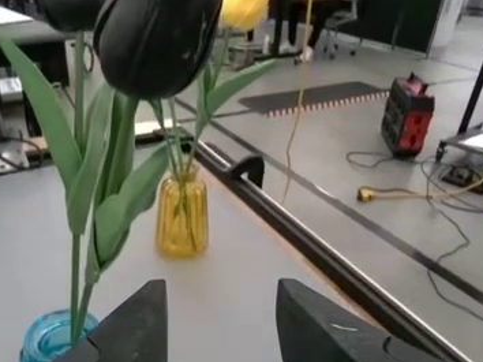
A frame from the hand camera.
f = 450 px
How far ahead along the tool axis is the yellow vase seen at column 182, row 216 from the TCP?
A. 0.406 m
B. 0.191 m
A
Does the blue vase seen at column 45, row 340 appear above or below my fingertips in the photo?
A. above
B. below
B
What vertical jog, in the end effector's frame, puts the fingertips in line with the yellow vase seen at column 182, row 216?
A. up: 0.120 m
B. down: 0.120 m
B
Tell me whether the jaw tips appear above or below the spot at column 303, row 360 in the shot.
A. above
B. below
A
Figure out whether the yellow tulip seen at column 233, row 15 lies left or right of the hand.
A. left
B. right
B
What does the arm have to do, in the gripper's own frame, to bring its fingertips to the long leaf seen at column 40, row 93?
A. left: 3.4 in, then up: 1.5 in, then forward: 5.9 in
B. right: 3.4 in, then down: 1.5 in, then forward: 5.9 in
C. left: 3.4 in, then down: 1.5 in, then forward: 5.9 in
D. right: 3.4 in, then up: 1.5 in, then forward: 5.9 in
A
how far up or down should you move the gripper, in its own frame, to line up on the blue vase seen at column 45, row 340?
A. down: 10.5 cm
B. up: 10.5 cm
A
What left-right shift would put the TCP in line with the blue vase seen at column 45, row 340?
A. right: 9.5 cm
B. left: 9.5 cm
B
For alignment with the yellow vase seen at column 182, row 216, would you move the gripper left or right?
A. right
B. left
B
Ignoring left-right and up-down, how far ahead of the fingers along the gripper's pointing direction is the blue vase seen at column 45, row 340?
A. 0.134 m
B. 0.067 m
A
